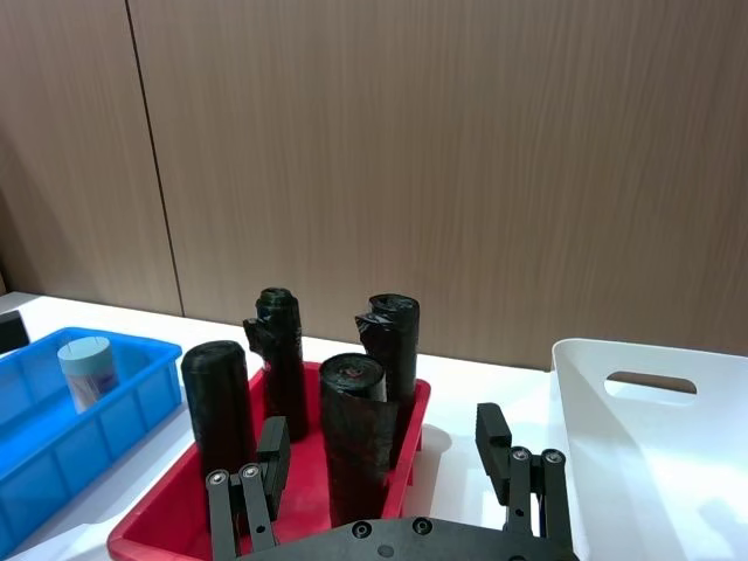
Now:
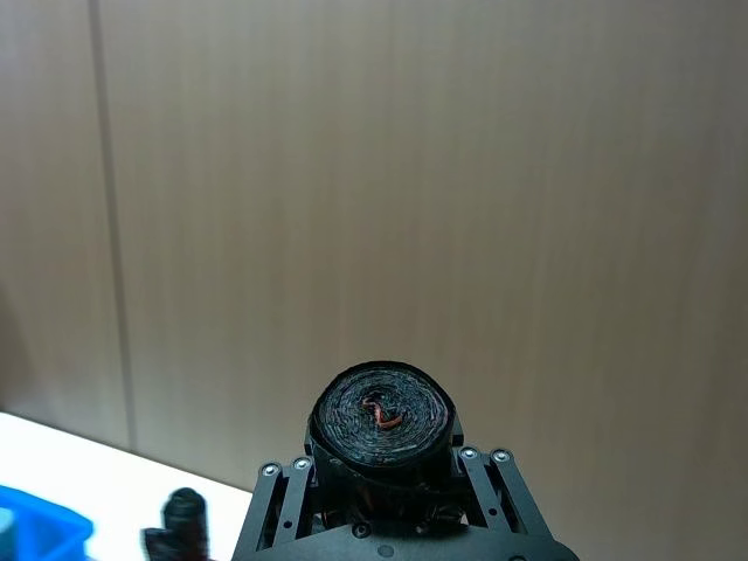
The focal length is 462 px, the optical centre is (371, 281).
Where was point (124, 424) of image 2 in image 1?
[174, 295]
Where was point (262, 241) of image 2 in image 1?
[301, 82]
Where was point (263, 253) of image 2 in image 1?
[303, 94]
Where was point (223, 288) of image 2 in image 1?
[264, 137]
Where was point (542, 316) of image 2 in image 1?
[581, 122]
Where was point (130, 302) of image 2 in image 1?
[167, 165]
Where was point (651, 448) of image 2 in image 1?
[676, 235]
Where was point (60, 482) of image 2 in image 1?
hidden
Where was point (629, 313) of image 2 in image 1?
[662, 108]
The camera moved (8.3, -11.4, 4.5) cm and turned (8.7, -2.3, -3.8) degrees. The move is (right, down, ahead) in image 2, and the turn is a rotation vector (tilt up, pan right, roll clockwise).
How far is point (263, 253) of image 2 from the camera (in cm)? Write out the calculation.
Match in image 1: (303, 94)
Lens distortion: small
Corrected for the turn = (303, 94) rotated by (-8.7, 2.3, 3.8) degrees = (334, 169)
Disparity in y = 169 - 253 = -84 px
Pixels from centre = 169 - 281 = -112 px
Depth = (focal length · move down - pixels from centre · move ahead) / disparity = (462 · (-11.4) - (-112) · 4.5) / (-84) = (-5266.8 - (-504)) / (-84) = -4762.8 / (-84) = 56.7 cm
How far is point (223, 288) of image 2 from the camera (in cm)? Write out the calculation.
Match in image 1: (264, 137)
Lens distortion: small
Corrected for the turn = (264, 137) rotated by (-8.7, 2.3, 3.8) degrees = (294, 206)
Disparity in y = 206 - 288 = -82 px
Pixels from centre = 206 - 281 = -75 px
Depth = (focal length · move down - pixels from centre · move ahead) / disparity = (462 · (-11.4) - (-75) · 4.5) / (-82) = (-5266.8 - (-337.5)) / (-82) = -4929.3 / (-82) = 60.1 cm
